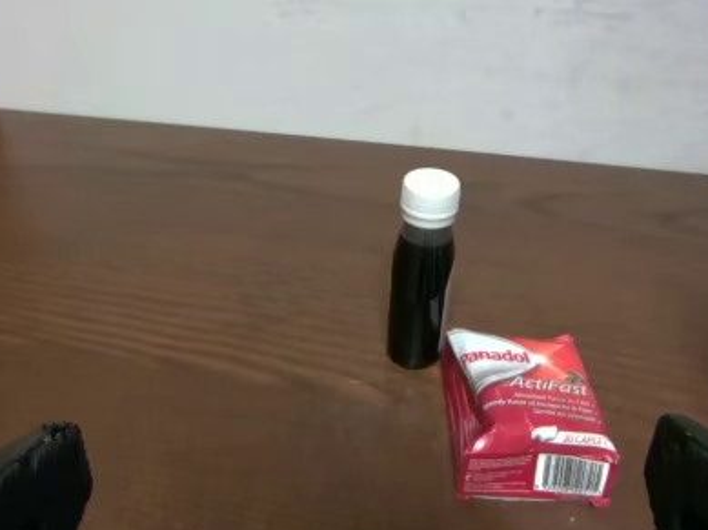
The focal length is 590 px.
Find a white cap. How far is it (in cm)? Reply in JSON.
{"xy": [428, 183], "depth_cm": 30.2}
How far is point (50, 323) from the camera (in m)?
0.374
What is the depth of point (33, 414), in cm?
31.2
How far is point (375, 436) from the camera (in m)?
0.304
